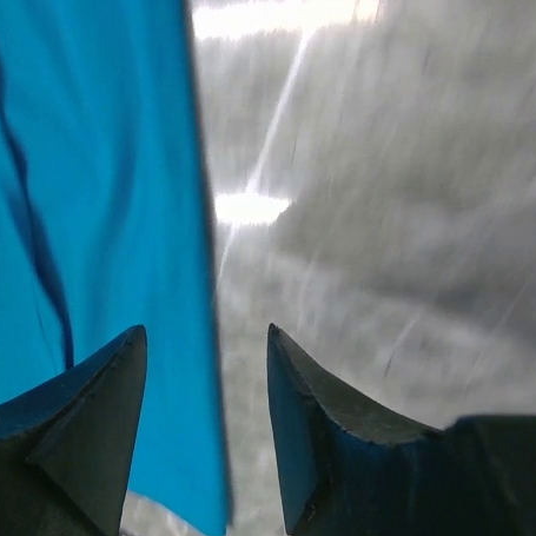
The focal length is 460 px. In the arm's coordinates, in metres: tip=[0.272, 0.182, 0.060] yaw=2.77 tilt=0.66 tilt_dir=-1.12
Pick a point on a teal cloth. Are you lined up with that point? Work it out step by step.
Teal cloth: at (35, 120)
Going straight down, the gripper lands at: (269, 280)
Offset right in the image: about -0.116 m
Offset up in the image: about 0.057 m
Image right, in the arm's axes = (cos(yaw), sin(yaw)) = (cos(2.77), sin(2.77)) = (-0.932, 0.363)
Image up, in the arm's axes = (-sin(yaw), cos(yaw)) = (-0.363, -0.932)
Move = offset right * image right + offset up * image up = -0.116 * (-0.932, 0.363) + 0.057 * (-0.363, -0.932) = (0.087, -0.095) m
New position = tip + move = (0.272, 0.182) + (0.087, -0.095) = (0.359, 0.087) m
Distance to move = sqrt(0.087^2 + (-0.095)^2) = 0.129 m
Lined up (within 0.02 m)? 0.129 >= 0.02, so no
